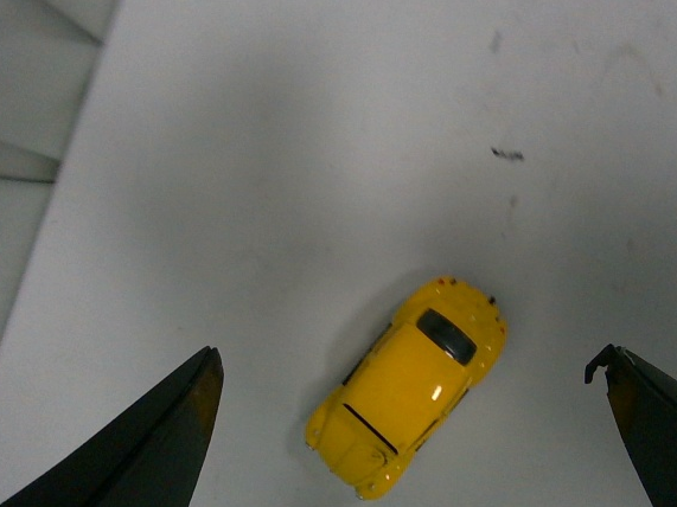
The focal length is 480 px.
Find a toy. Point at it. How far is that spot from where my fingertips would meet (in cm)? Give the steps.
Where the fingertips would meet: pixel (404, 350), depth: about 10.2 cm
Toy: pixel (409, 387), depth: about 18.0 cm
Forward = object depth - fingertip depth = 18.0 - 10.2 = 7.8 cm
Right of the fingertips: about 0.9 cm
Down from the fingertips: about 3.1 cm
Distance = sqrt(forward^2 + right^2 + down^2) = sqrt(7.8^2 + 0.9^2 + 3.1^2) = 8.4 cm
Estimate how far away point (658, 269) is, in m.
0.193
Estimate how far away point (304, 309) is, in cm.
23.9
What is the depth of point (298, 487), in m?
0.237
